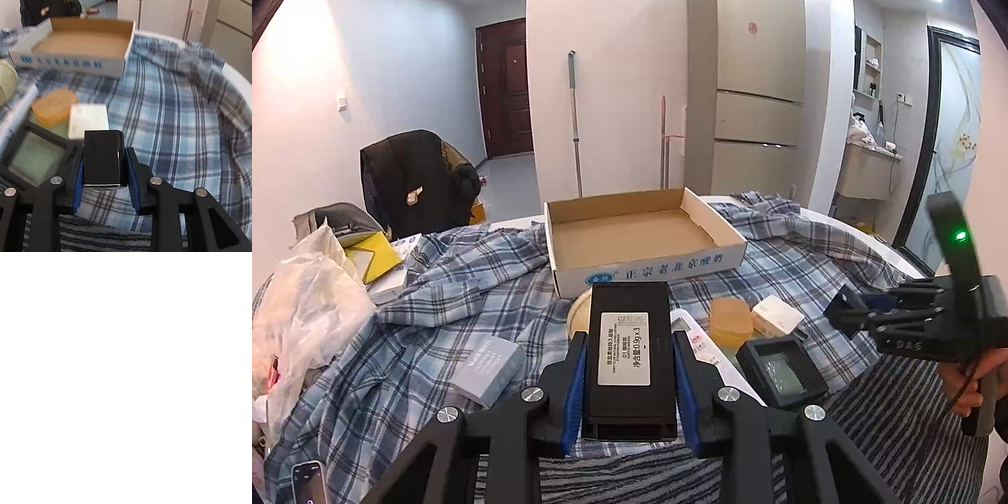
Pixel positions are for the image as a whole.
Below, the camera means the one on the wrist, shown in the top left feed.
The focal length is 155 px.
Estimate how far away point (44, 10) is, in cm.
118.6
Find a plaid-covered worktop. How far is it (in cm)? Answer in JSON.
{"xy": [180, 104], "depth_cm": 21.9}
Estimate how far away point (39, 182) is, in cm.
14.1
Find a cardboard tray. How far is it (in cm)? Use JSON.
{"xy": [79, 44], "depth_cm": 33.3}
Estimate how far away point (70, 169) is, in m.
0.087
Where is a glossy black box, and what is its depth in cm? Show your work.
Position in the image: (103, 157)
Edge pixels: (82, 159), (127, 158)
Size in the image = √((127 − 82)² + (159 − 158)²) = 45 px
Physical size ≈ 3.0 cm
Depth = focal length × physical size ÷ size in the image = 155 × 3.0 ÷ 45 = 10.3 cm
